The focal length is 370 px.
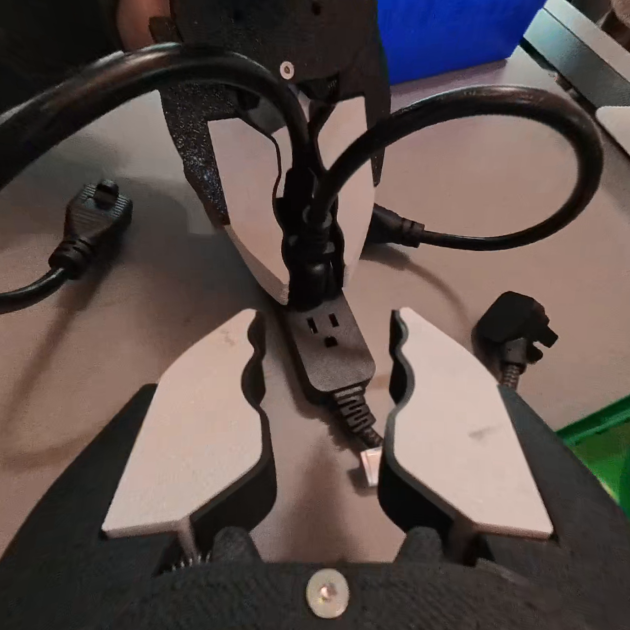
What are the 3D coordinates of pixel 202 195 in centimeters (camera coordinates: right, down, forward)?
(-5.1, -5.4, 17.5)

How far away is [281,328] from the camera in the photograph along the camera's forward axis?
0.752ft

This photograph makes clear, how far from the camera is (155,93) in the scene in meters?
0.339

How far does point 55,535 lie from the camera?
0.060 metres

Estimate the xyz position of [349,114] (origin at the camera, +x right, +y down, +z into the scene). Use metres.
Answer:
(0.016, -0.089, 0.170)

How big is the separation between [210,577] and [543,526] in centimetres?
5.4

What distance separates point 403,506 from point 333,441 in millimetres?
131

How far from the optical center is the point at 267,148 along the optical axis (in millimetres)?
164

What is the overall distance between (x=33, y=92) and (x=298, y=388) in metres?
0.229

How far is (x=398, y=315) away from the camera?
119 millimetres

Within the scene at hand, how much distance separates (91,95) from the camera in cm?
8.7

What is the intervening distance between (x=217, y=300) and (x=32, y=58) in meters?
0.149

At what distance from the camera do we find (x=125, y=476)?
0.226 ft

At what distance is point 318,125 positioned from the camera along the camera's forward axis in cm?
16.7

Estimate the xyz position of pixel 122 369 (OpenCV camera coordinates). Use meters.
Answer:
(-0.105, 0.031, 0.205)

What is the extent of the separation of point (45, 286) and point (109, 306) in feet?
0.143

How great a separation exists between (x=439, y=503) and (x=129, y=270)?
9.17 inches

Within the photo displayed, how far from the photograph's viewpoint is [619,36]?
1669mm
